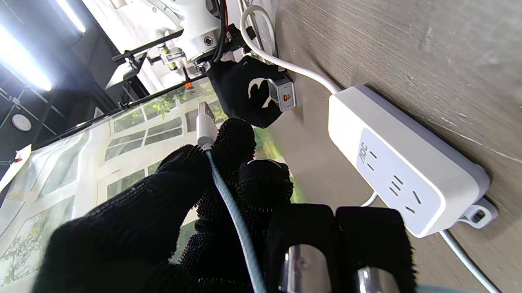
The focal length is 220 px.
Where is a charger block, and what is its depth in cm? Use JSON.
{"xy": [428, 182], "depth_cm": 10.9}
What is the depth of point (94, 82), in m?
2.50
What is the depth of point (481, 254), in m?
0.12
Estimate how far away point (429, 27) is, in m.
0.11
